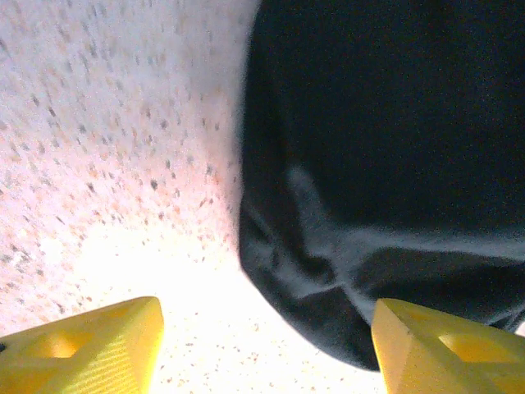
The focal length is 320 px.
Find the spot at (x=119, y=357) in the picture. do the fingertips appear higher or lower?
Higher
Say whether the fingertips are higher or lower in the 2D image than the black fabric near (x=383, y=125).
Lower
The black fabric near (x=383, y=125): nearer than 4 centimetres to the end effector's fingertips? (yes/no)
No
